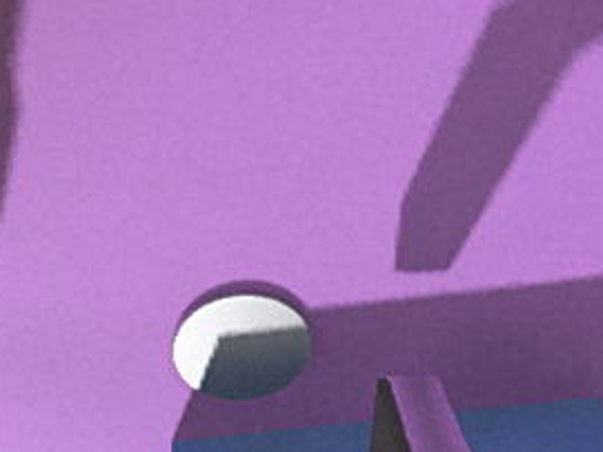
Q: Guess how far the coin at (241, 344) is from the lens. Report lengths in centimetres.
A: Somewhere near 18.3 cm.
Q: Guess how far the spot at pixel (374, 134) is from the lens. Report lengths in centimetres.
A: Somewhere near 16.6 cm.
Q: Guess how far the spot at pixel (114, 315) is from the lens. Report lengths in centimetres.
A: Somewhere near 17.9 cm.
